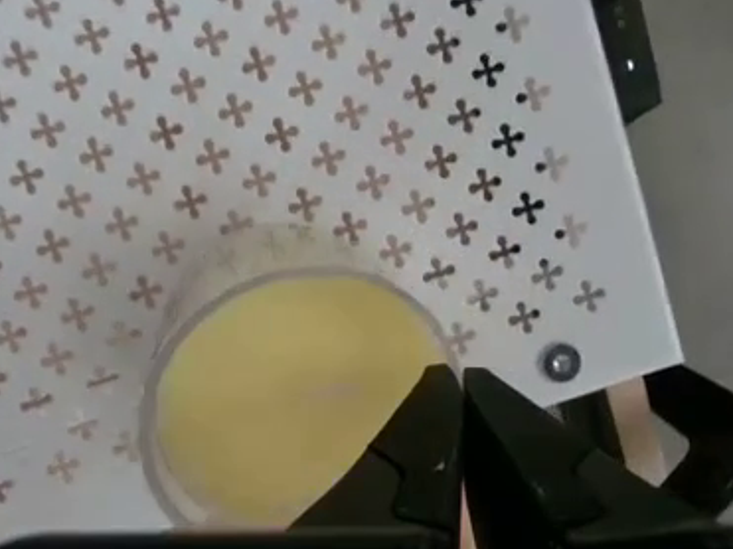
Seen from the camera, the round yellow candle at (x=289, y=393) lies at a depth of 11.9 cm.
The distance of point (x=332, y=344) from the round yellow candle at (x=289, y=393) is about 1.2 cm.
The z-distance from the camera to point (x=502, y=190) is 13.9 cm.
The distance from the camera to point (x=542, y=376) is 14.4 cm.
